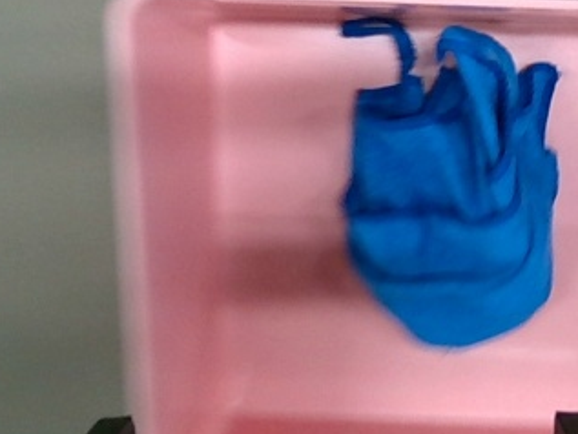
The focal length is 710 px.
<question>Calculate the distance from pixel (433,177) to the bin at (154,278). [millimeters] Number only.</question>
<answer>129</answer>
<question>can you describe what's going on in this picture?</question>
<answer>a crumpled blue item that looks like cloth is lying in a pink container, seen from above. the container sits on a plain greyish surface, and dark tips that are probably the gripper's show at the bottom edge. the picture is a bit blurry.</answer>
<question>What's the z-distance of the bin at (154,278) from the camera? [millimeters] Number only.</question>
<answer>302</answer>
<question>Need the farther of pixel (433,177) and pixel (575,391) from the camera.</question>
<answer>pixel (575,391)</answer>
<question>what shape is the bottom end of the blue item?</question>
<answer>it's rounded, like a curved pouch.</answer>
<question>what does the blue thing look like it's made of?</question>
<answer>it looks like soft, stretchy fabric.</answer>
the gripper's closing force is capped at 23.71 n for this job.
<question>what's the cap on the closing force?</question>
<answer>23.71 n</answer>
